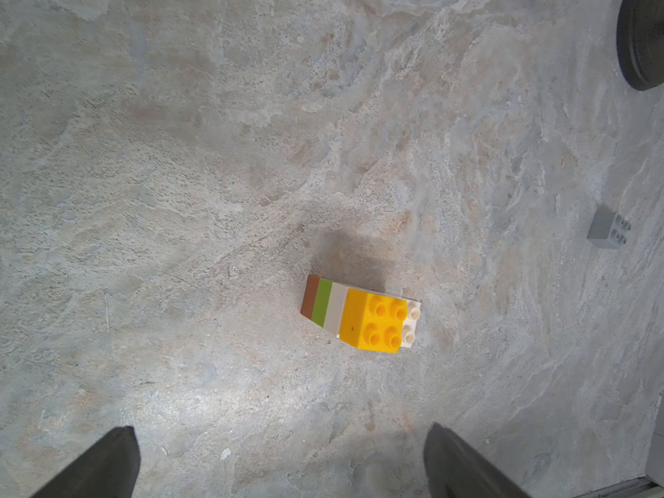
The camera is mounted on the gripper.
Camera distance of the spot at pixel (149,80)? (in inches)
7.1 inches
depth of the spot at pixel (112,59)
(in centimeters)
16.9 centimeters
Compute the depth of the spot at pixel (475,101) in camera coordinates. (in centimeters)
31.6 centimeters
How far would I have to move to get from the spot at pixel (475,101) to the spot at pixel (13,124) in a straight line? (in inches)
13.8 inches
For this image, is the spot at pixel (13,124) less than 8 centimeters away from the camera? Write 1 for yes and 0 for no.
0
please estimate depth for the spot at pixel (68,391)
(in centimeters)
16.8 centimeters
